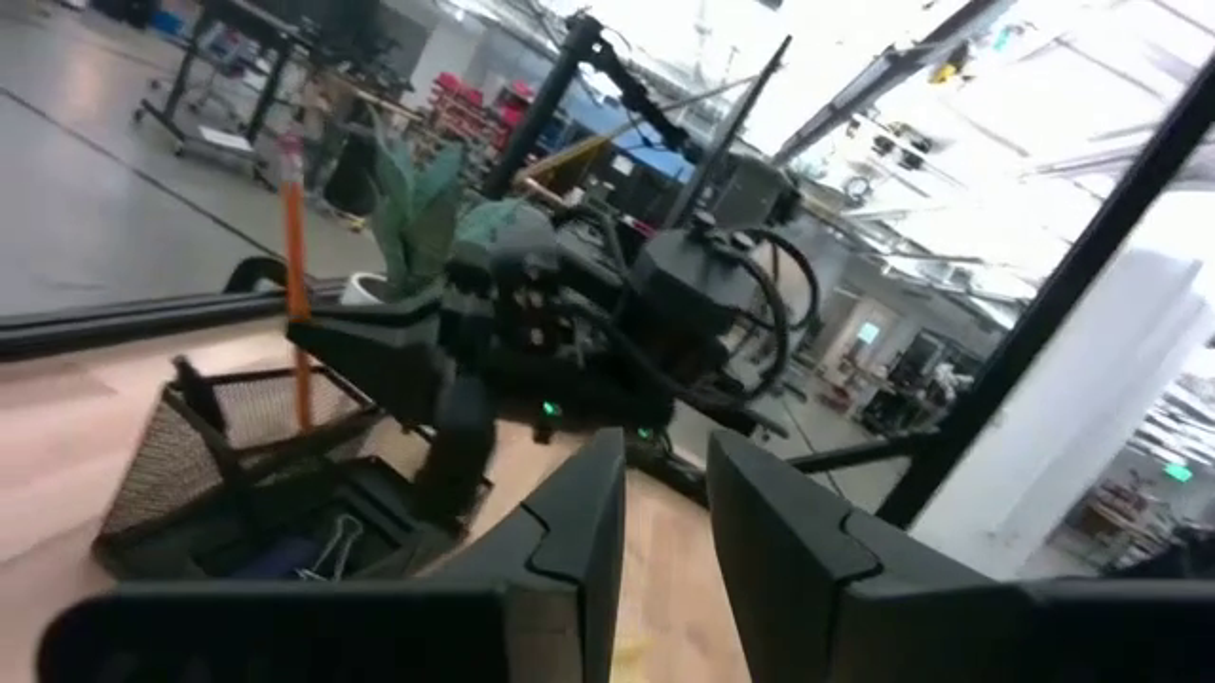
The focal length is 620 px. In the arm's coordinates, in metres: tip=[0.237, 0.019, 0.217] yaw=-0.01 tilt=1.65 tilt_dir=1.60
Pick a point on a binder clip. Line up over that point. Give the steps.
Binder clip: pixel (335, 551)
Where the gripper would land: below the picture
Gap right in the picture ≈ -0.070 m
Gap up in the picture ≈ 0.219 m
Picture right, in the arm's axes = (cos(yaw), sin(yaw)) = (cos(-0.01), sin(-0.01)) = (1.000, -0.010)
Picture up, in the arm's axes = (-sin(yaw), cos(yaw)) = (0.010, 1.000)
Move = gap right · picture right + gap up · picture up = -0.070 · (1.000, -0.010) + 0.219 · (0.010, 1.000) = (-0.068, 0.220) m
Goal = tip + move = (0.237, 0.019) + (-0.068, 0.220) = (0.169, 0.239) m
Distance to move = √((-0.068)² + 0.220²) = 0.230 m
Already lined up (within 0.02 m)? 0.230 ≥ 0.02, so no
